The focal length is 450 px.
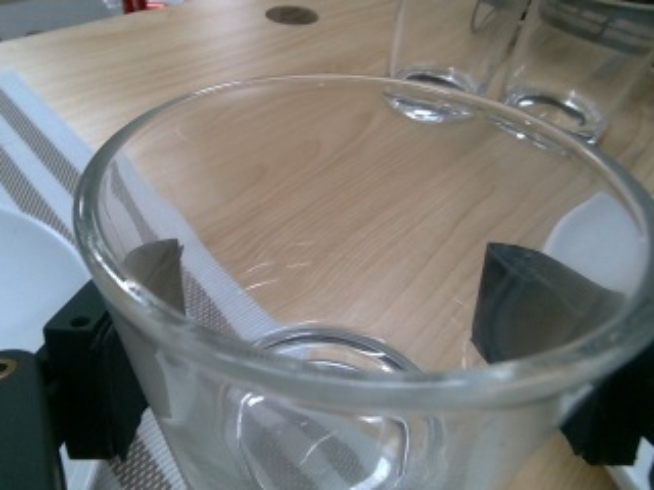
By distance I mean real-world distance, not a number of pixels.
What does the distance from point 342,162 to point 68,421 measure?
0.355 ft

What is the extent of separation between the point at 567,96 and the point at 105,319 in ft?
0.910

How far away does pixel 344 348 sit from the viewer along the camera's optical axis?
170mm

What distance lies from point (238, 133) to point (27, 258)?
4.13 inches

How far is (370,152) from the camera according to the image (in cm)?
14.5

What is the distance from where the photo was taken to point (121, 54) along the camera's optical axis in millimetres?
320

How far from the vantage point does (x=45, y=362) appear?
6.6 centimetres

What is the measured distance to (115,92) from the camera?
11.04 inches

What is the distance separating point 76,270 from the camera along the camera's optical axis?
0.157 meters

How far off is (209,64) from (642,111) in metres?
0.311

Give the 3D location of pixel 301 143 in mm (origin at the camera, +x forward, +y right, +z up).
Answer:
(142, -8, 32)

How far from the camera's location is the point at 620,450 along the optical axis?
76mm

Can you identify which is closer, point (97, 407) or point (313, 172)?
point (97, 407)

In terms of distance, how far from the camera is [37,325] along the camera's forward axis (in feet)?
0.491

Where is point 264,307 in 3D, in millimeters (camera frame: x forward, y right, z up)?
(175, -25, -25)

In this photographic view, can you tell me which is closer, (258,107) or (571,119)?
(258,107)

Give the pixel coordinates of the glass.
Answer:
[348,307]

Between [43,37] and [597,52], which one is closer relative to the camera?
[597,52]
